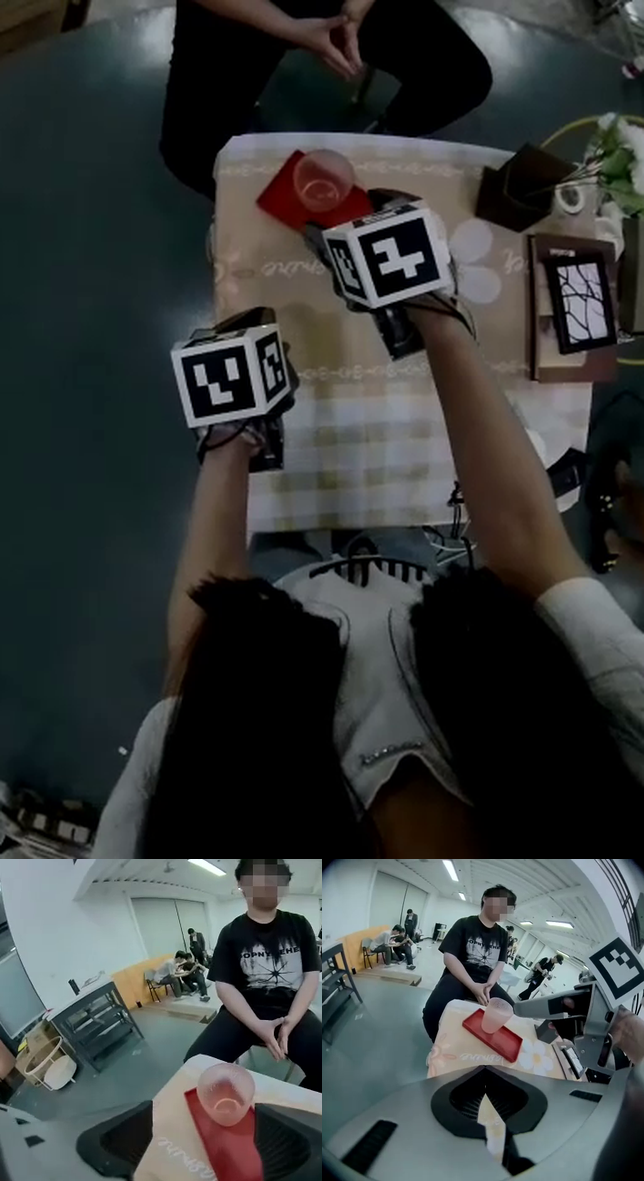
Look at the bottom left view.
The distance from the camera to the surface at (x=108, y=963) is 9 ft.
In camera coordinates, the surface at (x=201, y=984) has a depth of 9 ft.
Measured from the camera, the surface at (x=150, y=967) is 10 ft away.
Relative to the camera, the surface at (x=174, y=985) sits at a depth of 9 ft.
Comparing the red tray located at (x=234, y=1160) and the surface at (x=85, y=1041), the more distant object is the surface at (x=85, y=1041).
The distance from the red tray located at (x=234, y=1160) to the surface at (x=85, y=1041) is 6 ft.
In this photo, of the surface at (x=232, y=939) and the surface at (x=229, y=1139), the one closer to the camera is the surface at (x=229, y=1139).
